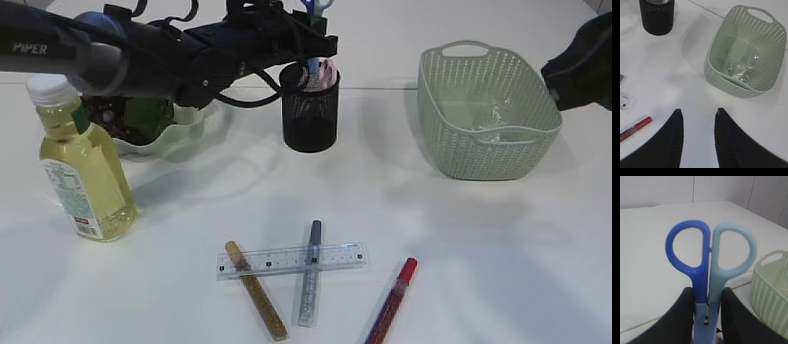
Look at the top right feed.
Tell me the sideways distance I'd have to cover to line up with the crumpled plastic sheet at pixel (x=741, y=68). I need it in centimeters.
I'd say 10.7 centimeters right.
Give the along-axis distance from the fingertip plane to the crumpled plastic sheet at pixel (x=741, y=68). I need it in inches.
Close to 10.9 inches.
